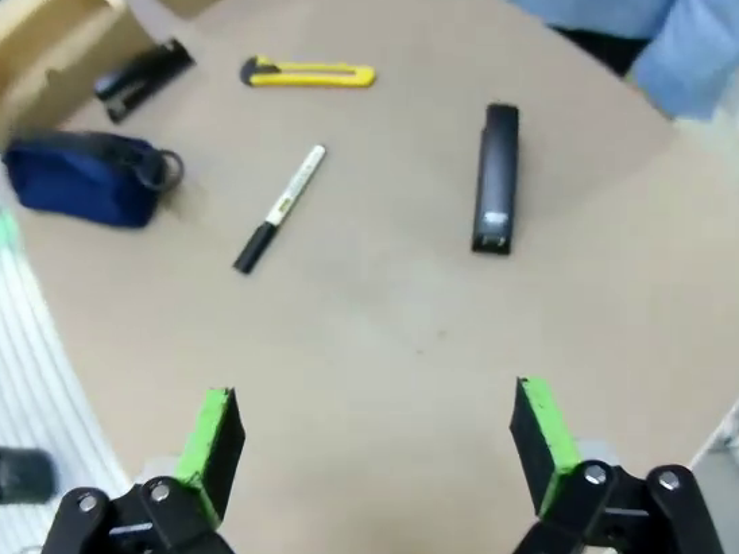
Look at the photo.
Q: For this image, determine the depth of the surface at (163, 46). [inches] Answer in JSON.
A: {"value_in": 19}
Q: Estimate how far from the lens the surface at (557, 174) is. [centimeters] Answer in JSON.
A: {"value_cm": 41}
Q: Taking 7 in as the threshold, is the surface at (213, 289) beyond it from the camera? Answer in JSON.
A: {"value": true}
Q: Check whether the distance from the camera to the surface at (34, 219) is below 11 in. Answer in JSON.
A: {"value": false}
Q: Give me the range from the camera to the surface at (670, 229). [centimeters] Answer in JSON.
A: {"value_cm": 38}
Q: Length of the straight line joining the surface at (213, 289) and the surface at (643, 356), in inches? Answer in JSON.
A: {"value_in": 14}
